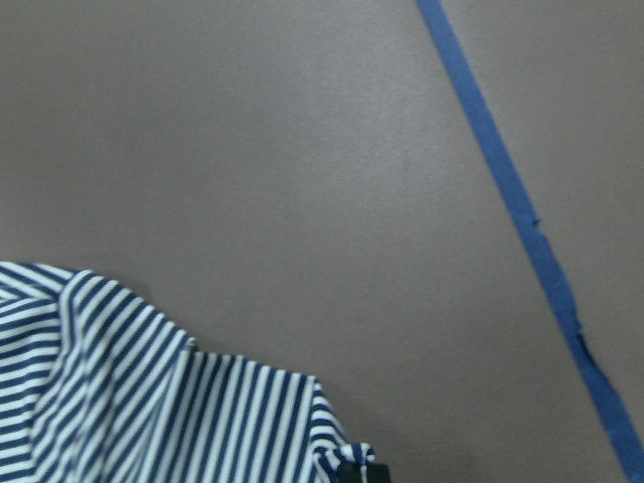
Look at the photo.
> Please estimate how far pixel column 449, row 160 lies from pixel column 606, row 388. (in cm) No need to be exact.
About 11 cm apart.
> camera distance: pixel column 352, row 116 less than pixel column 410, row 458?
No.
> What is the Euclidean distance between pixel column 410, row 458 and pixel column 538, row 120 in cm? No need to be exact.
Approximately 15 cm.
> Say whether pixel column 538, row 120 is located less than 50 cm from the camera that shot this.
Yes.
